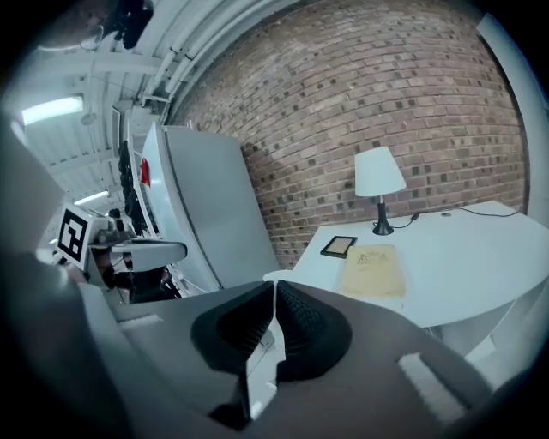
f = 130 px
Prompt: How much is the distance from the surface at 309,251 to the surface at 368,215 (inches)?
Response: Approx. 16.1 in.

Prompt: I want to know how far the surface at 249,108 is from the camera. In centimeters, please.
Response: Approx. 75.4 cm.

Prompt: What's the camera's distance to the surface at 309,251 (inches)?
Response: Approx. 22.4 in.

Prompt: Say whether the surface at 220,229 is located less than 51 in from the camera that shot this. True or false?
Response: True.

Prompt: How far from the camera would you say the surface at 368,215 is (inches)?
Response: Approx. 25.4 in.

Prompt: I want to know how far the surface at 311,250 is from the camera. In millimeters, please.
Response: Approx. 571 mm.

